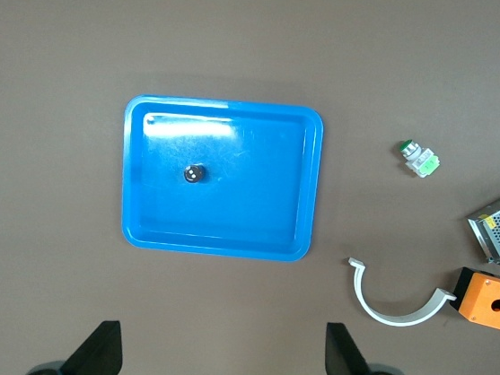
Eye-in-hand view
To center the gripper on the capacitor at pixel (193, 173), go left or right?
To center on the capacitor at pixel (193, 173), the arm must translate left.
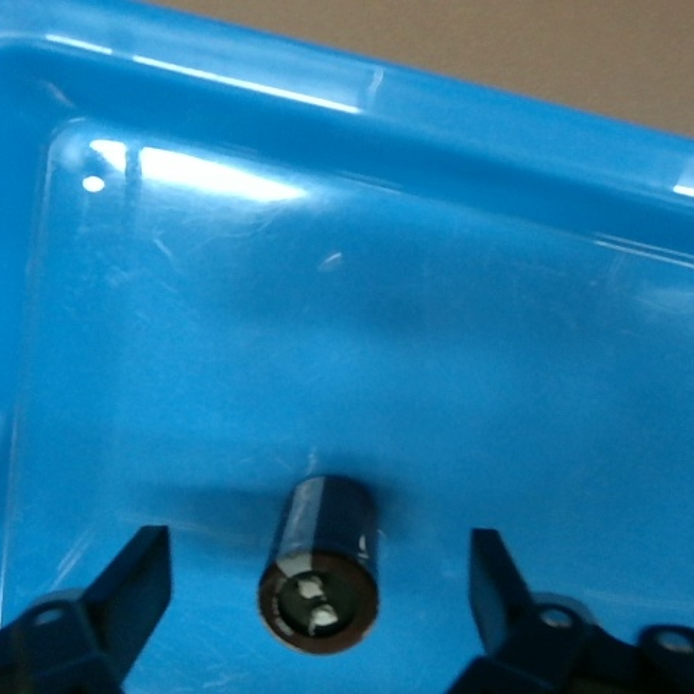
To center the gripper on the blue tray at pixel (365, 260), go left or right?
To center on the blue tray at pixel (365, 260), the arm must translate right.
